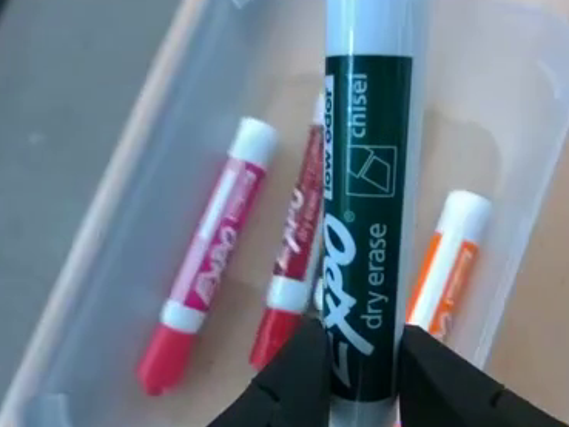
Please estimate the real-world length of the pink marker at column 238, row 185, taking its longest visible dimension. around 4.9 in
